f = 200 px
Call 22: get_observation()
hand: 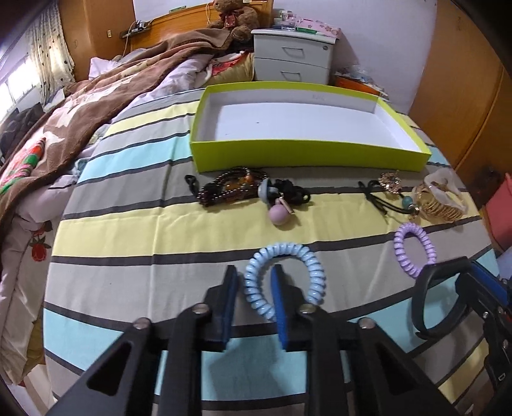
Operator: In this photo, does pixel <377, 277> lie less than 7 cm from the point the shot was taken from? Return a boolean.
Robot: False
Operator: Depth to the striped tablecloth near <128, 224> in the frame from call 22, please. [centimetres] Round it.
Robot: About 15 cm.
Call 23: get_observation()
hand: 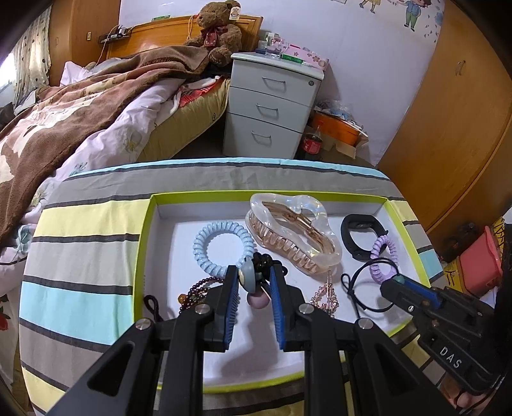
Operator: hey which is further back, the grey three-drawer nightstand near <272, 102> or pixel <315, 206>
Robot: The grey three-drawer nightstand near <272, 102>.
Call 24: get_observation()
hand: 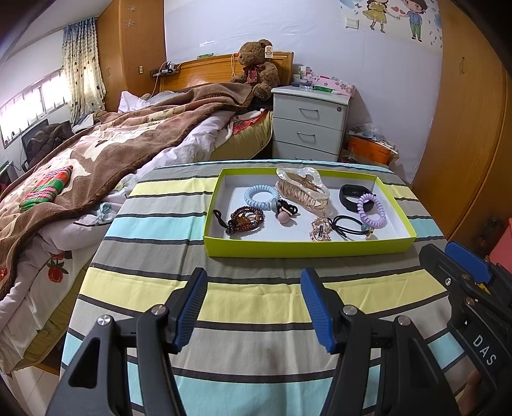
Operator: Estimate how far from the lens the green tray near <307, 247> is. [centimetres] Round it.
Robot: About 21 cm.
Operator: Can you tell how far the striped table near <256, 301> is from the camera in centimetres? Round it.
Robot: About 19 cm.
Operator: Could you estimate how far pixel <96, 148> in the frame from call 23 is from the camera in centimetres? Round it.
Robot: About 31 cm.
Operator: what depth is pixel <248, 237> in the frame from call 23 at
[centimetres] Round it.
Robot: About 18 cm.
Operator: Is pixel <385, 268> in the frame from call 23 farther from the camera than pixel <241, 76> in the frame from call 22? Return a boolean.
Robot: False
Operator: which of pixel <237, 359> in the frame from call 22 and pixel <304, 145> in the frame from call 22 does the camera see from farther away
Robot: Pixel <304, 145> in the frame from call 22.
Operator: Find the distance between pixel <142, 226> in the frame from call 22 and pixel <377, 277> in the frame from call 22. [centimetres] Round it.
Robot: About 19 cm.
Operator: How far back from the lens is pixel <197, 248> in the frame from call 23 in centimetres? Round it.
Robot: About 16 cm.
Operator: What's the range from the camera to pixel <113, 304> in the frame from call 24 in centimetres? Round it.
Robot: About 17 cm.
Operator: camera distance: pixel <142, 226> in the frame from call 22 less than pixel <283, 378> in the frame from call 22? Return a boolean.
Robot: False
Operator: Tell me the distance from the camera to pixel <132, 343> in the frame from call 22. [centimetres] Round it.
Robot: About 5 cm.
